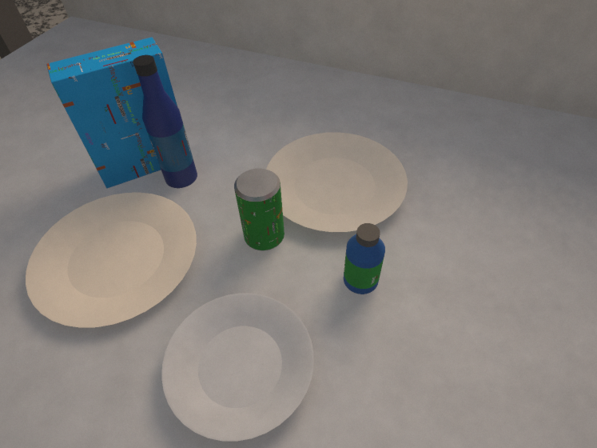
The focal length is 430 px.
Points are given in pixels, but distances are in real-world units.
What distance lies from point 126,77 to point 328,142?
1.209 feet

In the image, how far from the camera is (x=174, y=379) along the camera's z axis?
0.53m

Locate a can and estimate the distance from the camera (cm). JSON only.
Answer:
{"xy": [260, 208], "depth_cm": 59.7}

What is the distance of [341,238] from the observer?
0.69 m

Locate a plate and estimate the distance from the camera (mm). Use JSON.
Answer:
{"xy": [110, 260], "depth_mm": 668}

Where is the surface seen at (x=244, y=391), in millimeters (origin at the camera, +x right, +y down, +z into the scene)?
(-67, 210, 532)

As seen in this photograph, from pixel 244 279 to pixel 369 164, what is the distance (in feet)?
1.06

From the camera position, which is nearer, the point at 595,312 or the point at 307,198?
the point at 595,312

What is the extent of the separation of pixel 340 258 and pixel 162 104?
0.36 meters

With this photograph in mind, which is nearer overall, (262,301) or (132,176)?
(262,301)

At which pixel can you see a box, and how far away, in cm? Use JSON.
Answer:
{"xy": [110, 107], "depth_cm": 67.8}

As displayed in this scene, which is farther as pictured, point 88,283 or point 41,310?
point 88,283

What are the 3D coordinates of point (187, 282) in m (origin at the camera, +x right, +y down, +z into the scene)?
(-0.168, 0.089, 0.642)

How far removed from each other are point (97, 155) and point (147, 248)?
0.19m

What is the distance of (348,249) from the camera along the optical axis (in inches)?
22.61

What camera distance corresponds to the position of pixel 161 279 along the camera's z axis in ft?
2.08

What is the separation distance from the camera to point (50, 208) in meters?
0.75

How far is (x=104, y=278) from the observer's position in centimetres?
64.6

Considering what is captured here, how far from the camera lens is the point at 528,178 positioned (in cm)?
76.7

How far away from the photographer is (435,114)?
0.90 meters
